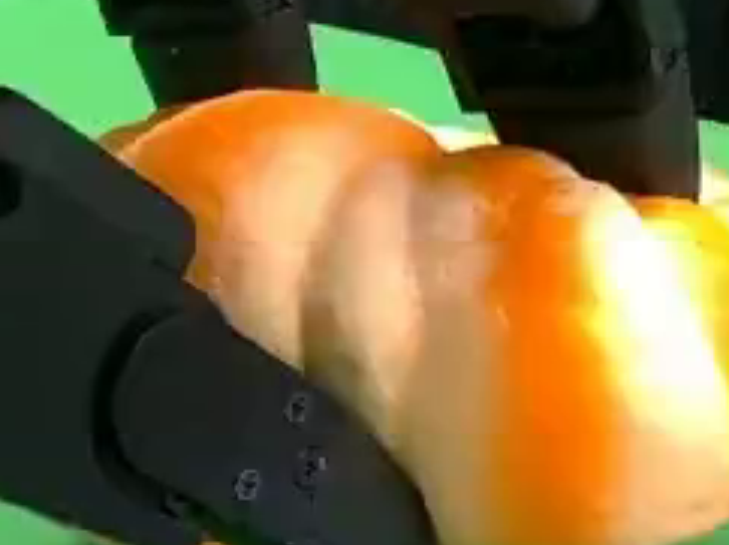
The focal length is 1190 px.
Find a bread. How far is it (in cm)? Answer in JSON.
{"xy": [588, 368], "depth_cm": 12.4}
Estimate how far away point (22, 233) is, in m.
0.087
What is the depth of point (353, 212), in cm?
13.0
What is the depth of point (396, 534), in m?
0.125
